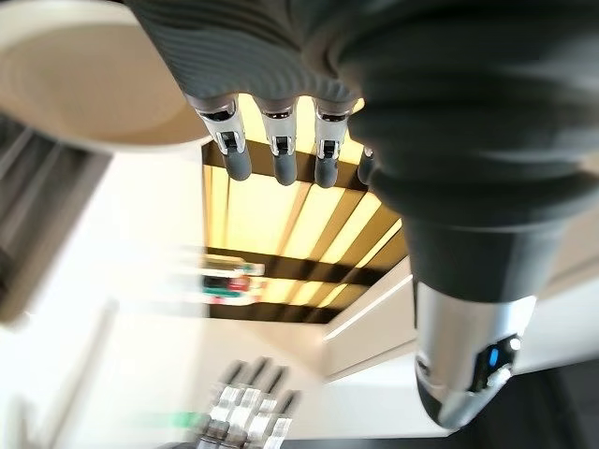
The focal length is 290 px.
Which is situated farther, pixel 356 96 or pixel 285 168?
pixel 285 168

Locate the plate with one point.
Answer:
(84, 84)

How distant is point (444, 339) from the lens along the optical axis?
80mm

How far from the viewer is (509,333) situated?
0.073 metres

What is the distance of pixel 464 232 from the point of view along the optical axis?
6.1 cm

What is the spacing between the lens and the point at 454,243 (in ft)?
0.211

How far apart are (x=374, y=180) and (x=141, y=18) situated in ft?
0.232

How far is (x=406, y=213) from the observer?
0.220 ft

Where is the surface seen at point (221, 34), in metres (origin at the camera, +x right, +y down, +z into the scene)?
(-0.021, -0.052, 0.073)

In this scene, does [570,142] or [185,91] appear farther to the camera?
[185,91]

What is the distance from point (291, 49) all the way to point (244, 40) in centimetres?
1.2

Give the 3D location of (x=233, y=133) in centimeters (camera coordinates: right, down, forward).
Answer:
(-3.5, -5.3, 14.3)

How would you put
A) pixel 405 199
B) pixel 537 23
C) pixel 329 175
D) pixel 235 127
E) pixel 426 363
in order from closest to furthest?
pixel 537 23 → pixel 405 199 → pixel 426 363 → pixel 235 127 → pixel 329 175

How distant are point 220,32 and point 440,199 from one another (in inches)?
2.60

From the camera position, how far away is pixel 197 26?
0.073 m

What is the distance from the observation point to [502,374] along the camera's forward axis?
0.268 feet

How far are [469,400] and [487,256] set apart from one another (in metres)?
0.053

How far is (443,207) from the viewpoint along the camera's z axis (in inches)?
2.37
